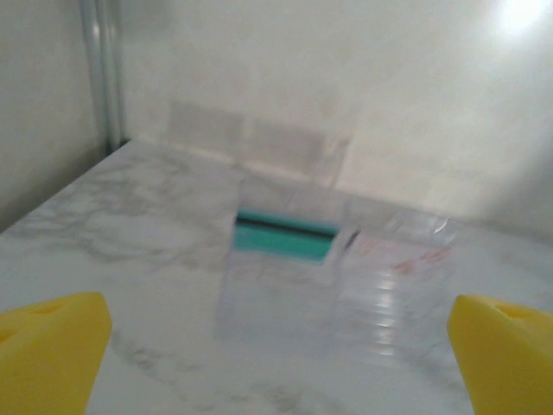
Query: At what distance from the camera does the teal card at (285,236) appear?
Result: 29.0 cm.
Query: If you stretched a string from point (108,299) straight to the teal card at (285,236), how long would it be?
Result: 16.9 cm.
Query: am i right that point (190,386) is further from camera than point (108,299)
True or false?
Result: False.
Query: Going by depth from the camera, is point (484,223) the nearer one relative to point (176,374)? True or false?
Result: False.
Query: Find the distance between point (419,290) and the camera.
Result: 37.8 cm.
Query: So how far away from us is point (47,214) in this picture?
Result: 37.5 cm.
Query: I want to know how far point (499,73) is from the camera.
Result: 40.3 cm.
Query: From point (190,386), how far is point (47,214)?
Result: 25.9 cm.
